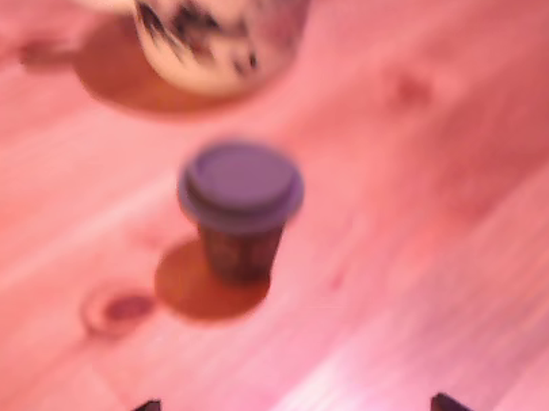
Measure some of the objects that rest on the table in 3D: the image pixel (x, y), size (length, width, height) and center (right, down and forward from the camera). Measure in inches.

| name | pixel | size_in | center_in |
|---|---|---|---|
| miniature coffee cup | [240, 196] | [1.2, 1.2, 1.6] | [-0.4, 0.3, 7.4] |

